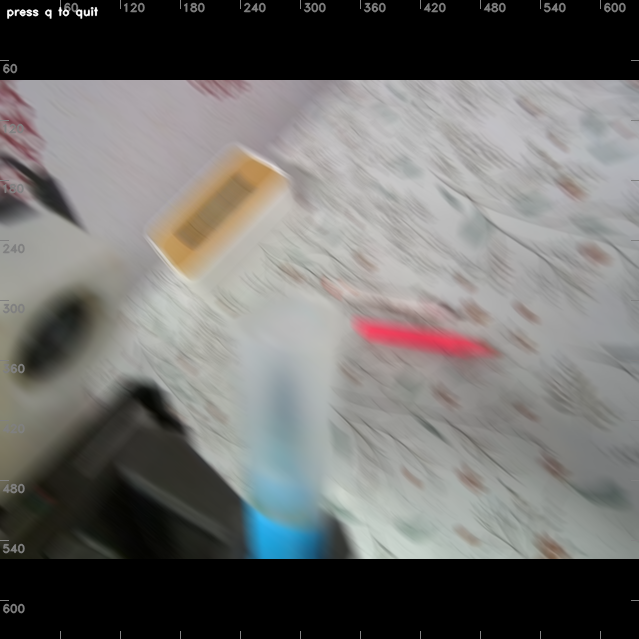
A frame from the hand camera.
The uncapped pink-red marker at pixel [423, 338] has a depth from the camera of 13 inches.
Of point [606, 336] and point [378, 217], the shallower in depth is point [606, 336].
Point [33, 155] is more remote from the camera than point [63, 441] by 13 inches.
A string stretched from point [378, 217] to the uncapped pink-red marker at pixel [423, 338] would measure 7 inches.
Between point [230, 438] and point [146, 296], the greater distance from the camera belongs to point [146, 296].
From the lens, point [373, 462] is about 12 inches away.
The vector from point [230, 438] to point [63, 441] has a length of 11 inches.
